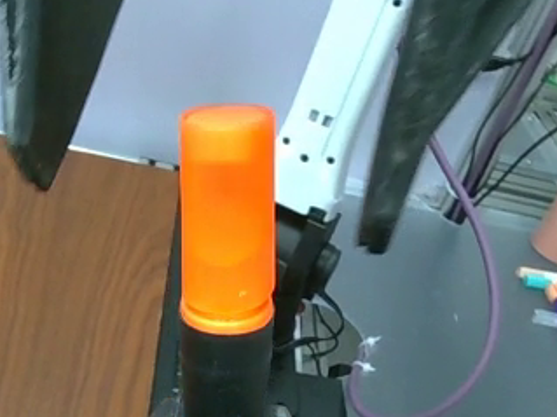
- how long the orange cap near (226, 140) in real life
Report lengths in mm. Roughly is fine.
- About 36mm.
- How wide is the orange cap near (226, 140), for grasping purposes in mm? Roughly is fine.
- Around 14mm across.
